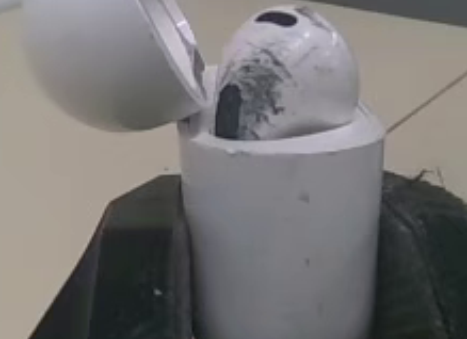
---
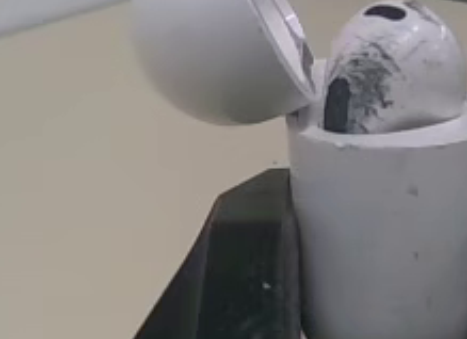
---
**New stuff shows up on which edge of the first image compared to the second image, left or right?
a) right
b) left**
a)

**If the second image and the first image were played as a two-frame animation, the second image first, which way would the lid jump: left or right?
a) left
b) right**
a)

